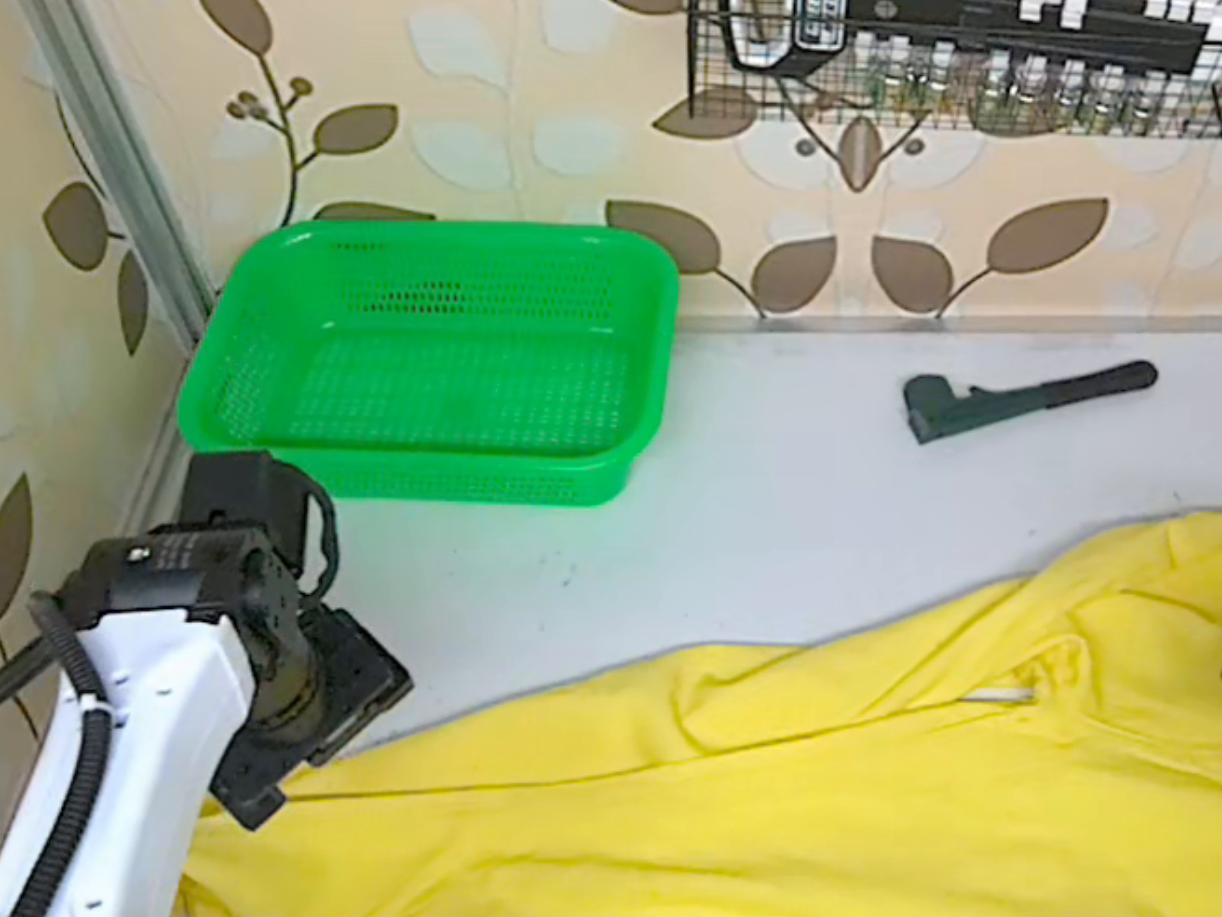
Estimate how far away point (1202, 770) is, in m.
0.945
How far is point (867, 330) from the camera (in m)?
1.260
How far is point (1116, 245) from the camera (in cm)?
120.2
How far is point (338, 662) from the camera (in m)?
0.754
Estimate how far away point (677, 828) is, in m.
0.938
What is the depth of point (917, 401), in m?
1.171
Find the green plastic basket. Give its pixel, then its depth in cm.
(364, 362), 120.5 cm
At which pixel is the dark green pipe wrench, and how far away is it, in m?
(934, 409), 1.156 m
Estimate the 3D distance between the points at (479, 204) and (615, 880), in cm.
58.2
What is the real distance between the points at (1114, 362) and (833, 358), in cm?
24.7
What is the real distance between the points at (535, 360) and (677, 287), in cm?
15.2
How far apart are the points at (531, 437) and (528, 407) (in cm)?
3.5
